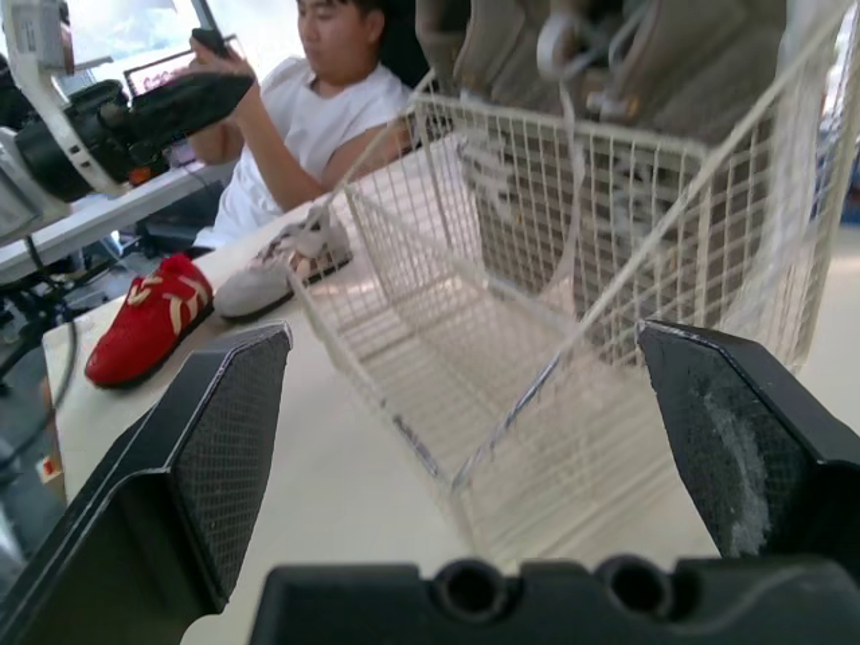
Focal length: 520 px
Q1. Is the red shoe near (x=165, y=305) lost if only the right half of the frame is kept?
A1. yes

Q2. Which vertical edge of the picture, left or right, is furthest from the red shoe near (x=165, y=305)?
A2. right

